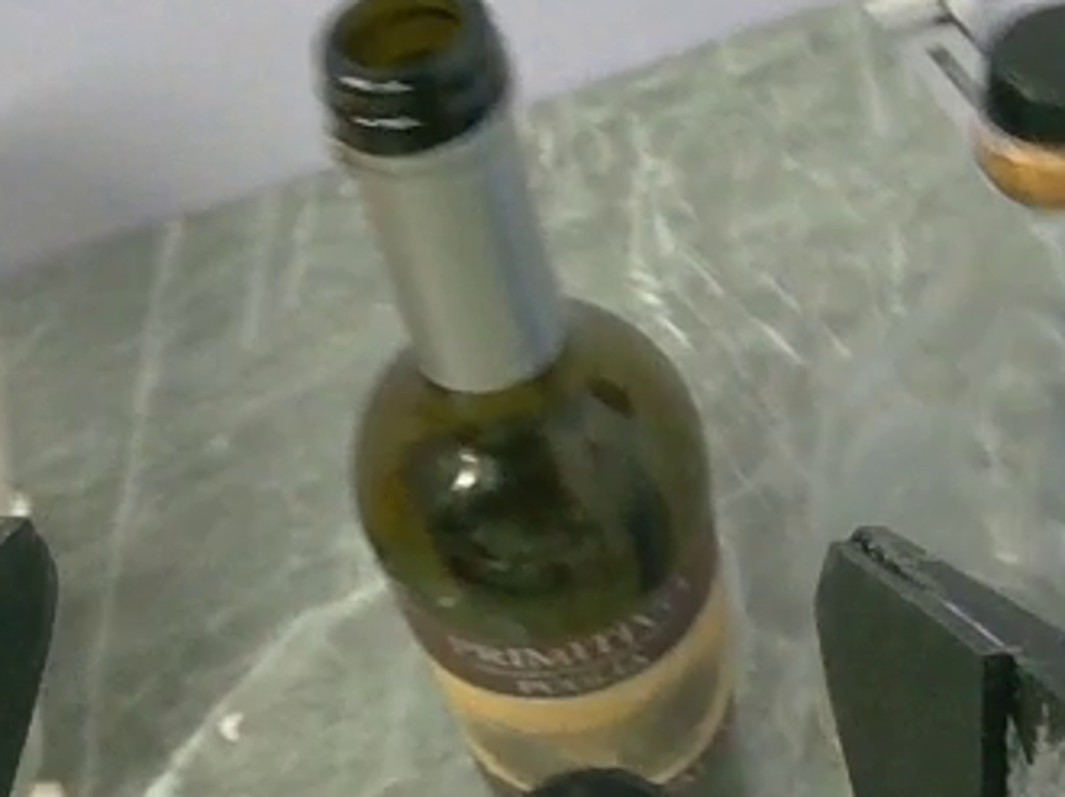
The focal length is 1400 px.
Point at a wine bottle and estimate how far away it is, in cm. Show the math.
Pixel: (534, 446)
Edge pixels: (355, 443), (686, 387)
Apparent size = sqrt((686 - 355)^2 + (443 - 387)^2) = 336 px
Physical size ≈ 6.7 cm
Distance from the camera = focal length * physical size / apparent size = 1400 * 6.7 / 336 = 27.9 cm
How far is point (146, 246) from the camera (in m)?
0.622
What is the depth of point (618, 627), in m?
0.280
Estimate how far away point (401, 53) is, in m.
0.201
